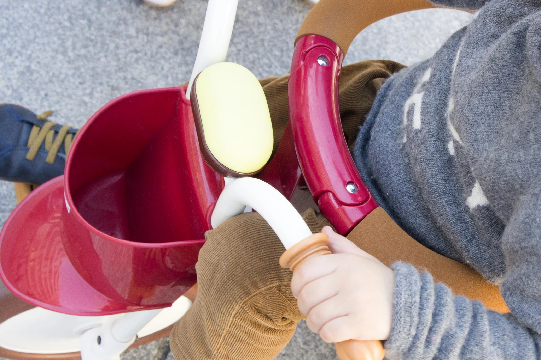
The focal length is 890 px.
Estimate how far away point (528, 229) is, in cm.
52.1
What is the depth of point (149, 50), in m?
0.865
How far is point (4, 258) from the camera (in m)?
0.622
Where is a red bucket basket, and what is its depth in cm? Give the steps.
Pixel: (116, 212)
Opposite edges: (42, 306), (191, 114)
Apparent size = sqrt((191 - 42)^2 + (306 - 114)^2) = 243 px
True size: about 17.0 cm
Distance = focal length * true size / apparent size = 890 * 17.0 / 243 = 62.3 cm
